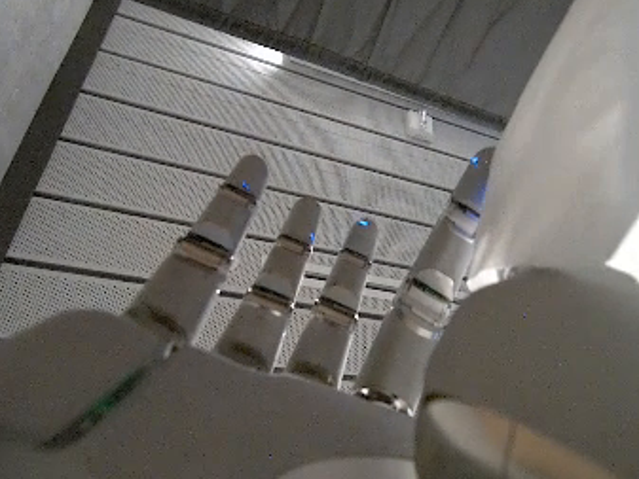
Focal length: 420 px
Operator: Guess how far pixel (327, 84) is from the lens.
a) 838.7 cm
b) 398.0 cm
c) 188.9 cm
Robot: c
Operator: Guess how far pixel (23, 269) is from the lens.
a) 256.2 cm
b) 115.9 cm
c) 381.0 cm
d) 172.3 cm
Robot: b
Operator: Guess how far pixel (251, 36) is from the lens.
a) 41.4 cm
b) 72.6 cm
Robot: b
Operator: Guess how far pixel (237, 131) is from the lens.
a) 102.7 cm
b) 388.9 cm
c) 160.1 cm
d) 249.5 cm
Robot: c
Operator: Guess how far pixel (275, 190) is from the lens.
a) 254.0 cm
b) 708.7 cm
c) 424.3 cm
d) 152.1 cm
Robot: d
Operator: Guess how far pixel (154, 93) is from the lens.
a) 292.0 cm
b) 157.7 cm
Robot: b
